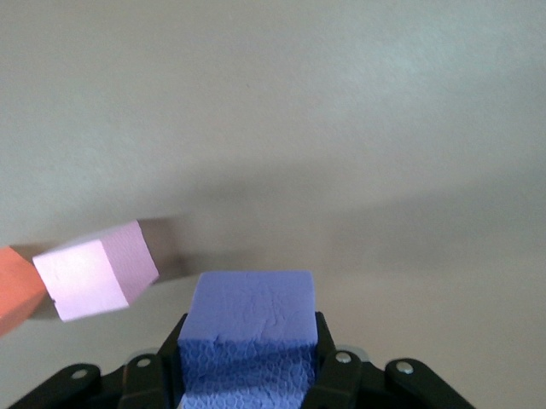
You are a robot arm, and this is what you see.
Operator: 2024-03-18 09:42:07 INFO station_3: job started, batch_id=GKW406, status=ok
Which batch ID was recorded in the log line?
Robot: Batch ID GKW406
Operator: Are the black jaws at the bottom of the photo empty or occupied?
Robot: They are occupied, with a blue-purple block between them.
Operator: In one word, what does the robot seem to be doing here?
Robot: Grasping
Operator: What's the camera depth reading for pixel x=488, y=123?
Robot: 0.265 m
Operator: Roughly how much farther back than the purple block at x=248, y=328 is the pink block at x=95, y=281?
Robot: 0.136 m
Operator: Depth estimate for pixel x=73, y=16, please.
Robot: 0.273 m
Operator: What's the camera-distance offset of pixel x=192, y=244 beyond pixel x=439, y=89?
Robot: 0.050 m
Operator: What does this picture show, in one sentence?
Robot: A black gripper has a blue-purple block between its jaws, with a pink block and an orange block to the left on a plain grey surface.
